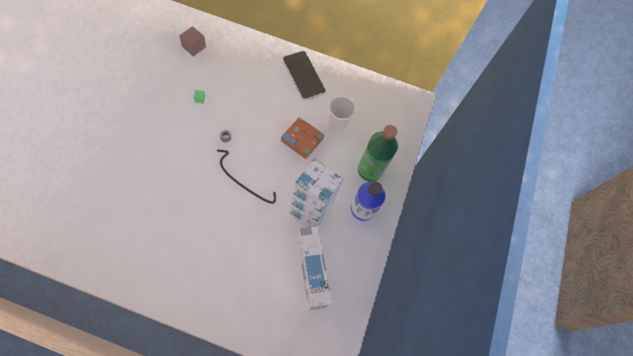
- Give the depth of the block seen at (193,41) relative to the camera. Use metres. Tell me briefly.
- Looks like 1.28 meters.
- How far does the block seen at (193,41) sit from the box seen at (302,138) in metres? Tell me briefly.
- About 0.40 meters apart.
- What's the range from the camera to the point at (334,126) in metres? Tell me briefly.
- Close to 1.23 meters.
